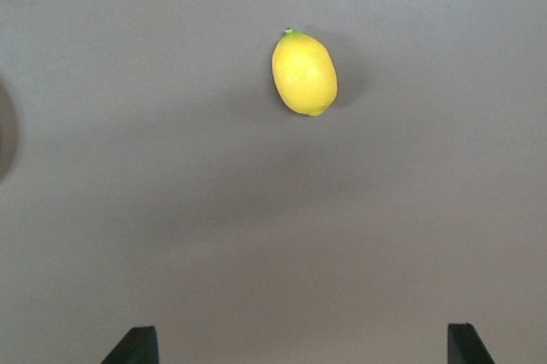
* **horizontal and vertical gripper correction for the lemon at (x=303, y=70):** left 0.018 meters, then up 0.102 meters
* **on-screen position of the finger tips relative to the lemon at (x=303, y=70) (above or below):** below
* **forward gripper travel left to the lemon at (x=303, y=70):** 0.331 meters
